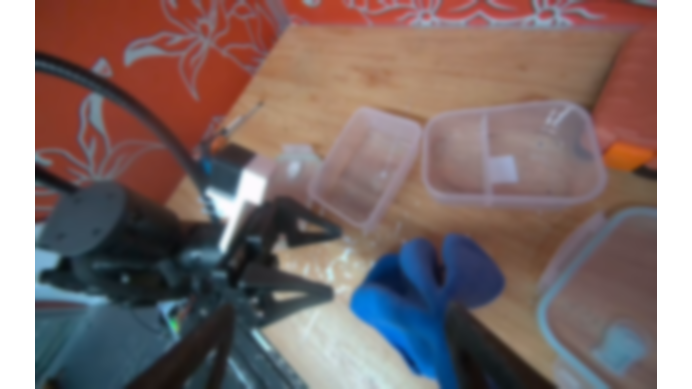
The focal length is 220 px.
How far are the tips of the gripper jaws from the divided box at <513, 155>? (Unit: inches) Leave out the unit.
15.5
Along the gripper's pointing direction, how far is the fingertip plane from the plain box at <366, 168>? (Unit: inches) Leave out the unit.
13.9
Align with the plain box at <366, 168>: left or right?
right
